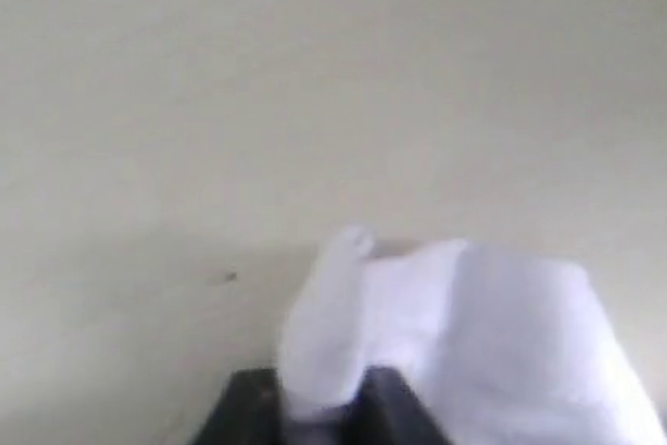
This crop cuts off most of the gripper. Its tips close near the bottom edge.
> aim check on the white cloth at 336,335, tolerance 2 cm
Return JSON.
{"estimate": true}
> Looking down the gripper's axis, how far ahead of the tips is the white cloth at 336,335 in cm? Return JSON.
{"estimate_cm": 1.2}
